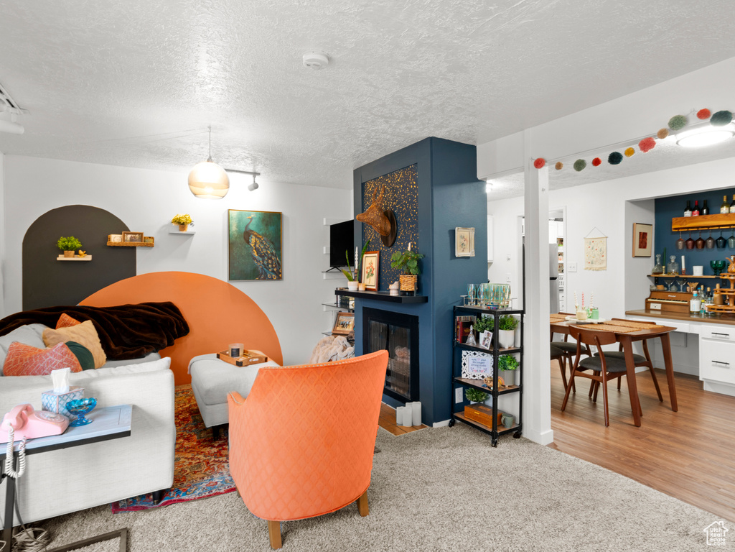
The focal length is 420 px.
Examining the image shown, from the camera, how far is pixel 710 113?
2.29 metres

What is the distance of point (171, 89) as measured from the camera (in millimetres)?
2660

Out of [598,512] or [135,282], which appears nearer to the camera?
[598,512]

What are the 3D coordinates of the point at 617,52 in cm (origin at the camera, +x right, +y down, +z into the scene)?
(131, -117, 218)

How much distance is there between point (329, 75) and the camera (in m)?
2.47

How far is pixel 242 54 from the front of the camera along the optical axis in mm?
2221

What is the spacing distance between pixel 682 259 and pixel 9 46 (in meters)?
6.67

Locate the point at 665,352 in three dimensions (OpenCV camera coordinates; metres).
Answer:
(2.77, 0.71, 3.87)

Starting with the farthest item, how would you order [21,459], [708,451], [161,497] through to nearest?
[708,451]
[161,497]
[21,459]

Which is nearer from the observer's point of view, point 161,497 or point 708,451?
point 161,497

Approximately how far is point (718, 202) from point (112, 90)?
6.25 meters

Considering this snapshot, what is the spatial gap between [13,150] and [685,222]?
24.3 feet

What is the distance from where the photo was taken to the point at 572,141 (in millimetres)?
3047

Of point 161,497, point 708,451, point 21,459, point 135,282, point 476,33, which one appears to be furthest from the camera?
point 135,282

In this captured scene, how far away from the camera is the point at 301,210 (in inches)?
226

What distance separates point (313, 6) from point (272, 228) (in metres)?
3.88

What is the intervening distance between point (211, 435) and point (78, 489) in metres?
1.26

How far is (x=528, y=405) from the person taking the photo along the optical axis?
3.32 meters

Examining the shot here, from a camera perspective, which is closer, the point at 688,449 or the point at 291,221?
the point at 688,449

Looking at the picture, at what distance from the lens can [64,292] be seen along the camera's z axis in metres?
4.39

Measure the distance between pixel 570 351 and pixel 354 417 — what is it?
10.0 ft

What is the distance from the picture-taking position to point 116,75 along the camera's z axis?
2473mm

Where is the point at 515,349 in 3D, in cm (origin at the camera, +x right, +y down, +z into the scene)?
(117, 58, 329)
